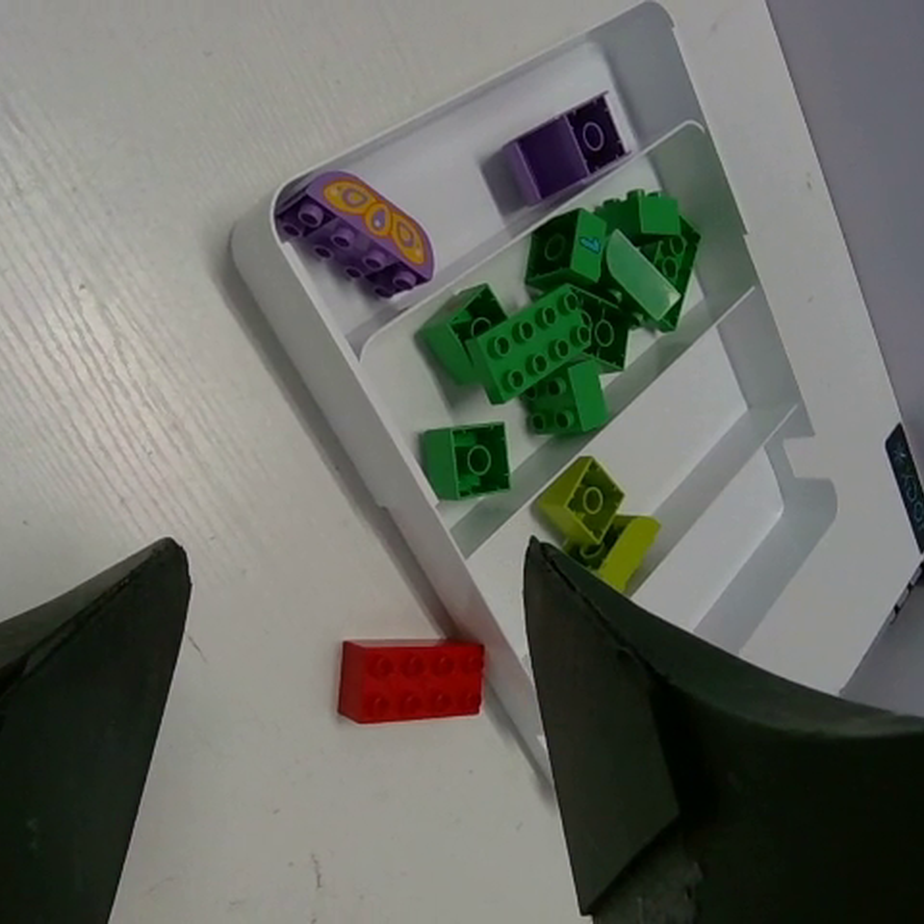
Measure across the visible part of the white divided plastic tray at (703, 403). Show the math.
Real size ≈ 33.1 cm
Edge pixels: (435, 110), (743, 643)
Size in the image = √((743 - 435)² + (643 - 110)²) = 616 px
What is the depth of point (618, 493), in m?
0.38
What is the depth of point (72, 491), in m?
0.27
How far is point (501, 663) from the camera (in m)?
0.34
